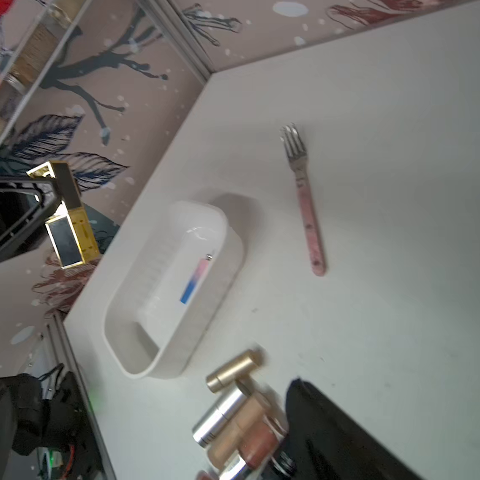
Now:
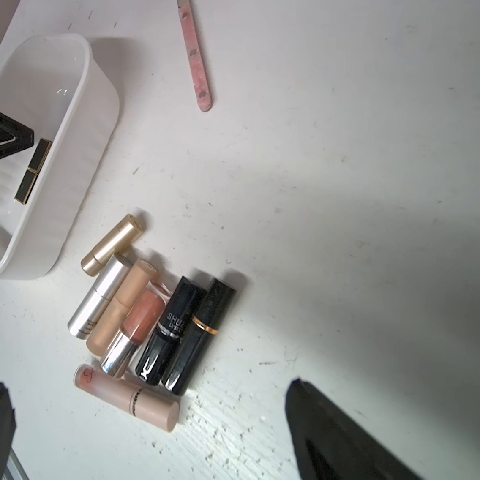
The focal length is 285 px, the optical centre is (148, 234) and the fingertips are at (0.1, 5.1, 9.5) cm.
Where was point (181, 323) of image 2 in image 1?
[293, 465]
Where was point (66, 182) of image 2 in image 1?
[199, 311]
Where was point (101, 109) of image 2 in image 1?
[229, 258]
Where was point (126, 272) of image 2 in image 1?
[244, 400]
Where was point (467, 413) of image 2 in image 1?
out of view
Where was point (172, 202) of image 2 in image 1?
[287, 347]
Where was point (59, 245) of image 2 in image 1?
[187, 356]
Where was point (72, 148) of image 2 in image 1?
[207, 287]
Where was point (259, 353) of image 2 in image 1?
out of view
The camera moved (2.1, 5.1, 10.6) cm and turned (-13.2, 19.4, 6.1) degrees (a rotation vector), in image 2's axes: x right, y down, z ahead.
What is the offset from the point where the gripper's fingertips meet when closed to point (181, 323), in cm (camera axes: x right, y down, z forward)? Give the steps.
Same point in image 1: (293, 465)
Lens distortion: small, but non-square pixels can throw off triangulation
Depth by eye ≈ 20.3 cm
Right of the camera ≈ 2.4 cm
Down from the camera ≈ 6.0 cm
From the fingertips = (right, down, depth) − fingertips = (2.4, 6.0, 20.3) − (0.1, 5.1, 9.5) = (2.3, 0.9, 10.8) cm
If I closed now, would that point be between the fingertips? no
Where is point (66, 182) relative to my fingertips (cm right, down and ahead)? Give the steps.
Same point in image 1: (199, 311)
Lens distortion: small, but non-square pixels can throw off triangulation
Depth by eye ≈ 27.1 cm
Right of the camera ≈ -7.9 cm
Down from the camera ≈ -4.6 cm
From the fingertips = (right, down, depth) − fingertips = (-7.9, -4.6, 27.1) − (0.1, 5.1, 9.5) = (-8.0, -9.7, 17.6) cm
If I closed now, would that point be between the fingertips? no
